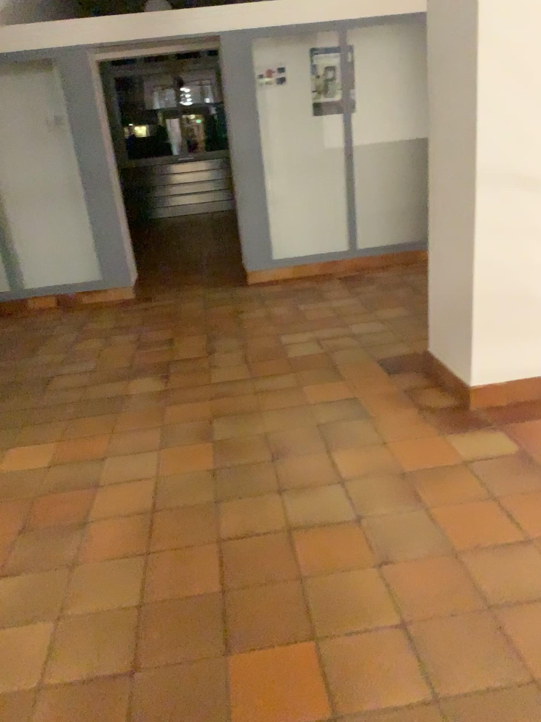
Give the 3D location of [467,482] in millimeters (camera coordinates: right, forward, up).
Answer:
(763, 2291, -496)

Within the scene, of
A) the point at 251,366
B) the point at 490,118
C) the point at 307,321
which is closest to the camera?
the point at 490,118

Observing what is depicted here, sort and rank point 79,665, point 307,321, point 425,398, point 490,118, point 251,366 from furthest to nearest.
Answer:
point 307,321, point 251,366, point 425,398, point 490,118, point 79,665

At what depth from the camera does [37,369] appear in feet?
13.1

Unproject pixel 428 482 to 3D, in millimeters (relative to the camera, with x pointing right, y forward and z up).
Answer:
(620, 2322, -503)

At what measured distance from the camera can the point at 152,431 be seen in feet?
9.73

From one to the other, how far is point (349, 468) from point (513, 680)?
1.08 m

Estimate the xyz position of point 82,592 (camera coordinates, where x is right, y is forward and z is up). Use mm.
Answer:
(-610, 1938, -777)

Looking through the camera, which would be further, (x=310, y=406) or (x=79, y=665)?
(x=310, y=406)

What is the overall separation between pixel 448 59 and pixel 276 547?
2066 mm

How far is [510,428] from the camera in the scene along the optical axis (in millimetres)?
2600

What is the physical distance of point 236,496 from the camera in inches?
93.2

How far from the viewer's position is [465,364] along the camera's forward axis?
2.87 m

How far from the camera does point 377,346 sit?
3752mm

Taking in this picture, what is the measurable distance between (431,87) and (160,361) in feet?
7.53

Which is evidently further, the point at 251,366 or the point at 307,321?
the point at 307,321

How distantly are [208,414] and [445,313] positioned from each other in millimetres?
1325

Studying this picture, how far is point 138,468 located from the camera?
8.69 ft

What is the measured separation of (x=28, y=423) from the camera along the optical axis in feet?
10.6

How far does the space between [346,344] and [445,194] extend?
1.29m

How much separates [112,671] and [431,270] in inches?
91.6

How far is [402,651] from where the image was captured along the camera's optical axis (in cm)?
159

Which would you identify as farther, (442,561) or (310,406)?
(310,406)
